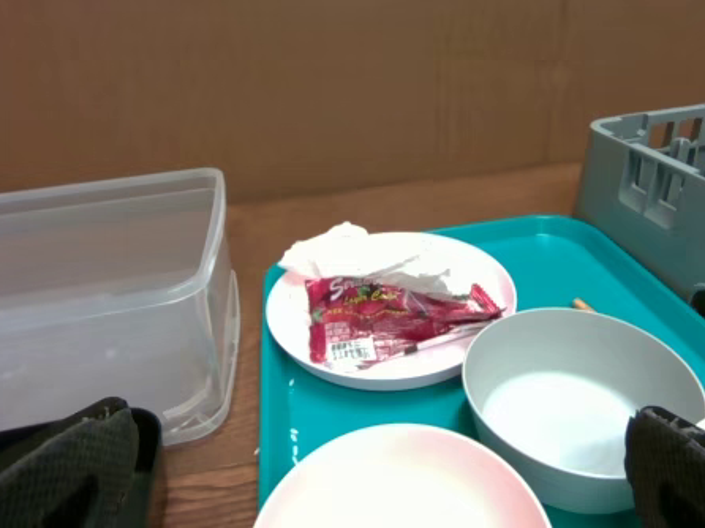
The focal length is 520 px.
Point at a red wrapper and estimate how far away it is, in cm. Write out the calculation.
Pixel: (373, 316)
Edge pixels: (313, 321), (499, 314)
Size in pixels = √((499 - 313)² + (321 - 314)²) = 186 px
Real size ≈ 12.6 cm
Distance = focal length · real size / size in pixels = 520 · 12.6 / 186 = 35.2 cm
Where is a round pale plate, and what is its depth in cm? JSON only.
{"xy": [399, 475], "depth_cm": 24.5}
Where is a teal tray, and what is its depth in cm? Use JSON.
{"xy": [566, 264], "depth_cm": 44.7}
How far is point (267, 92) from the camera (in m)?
0.561
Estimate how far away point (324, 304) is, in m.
0.347
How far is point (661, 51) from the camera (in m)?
0.614
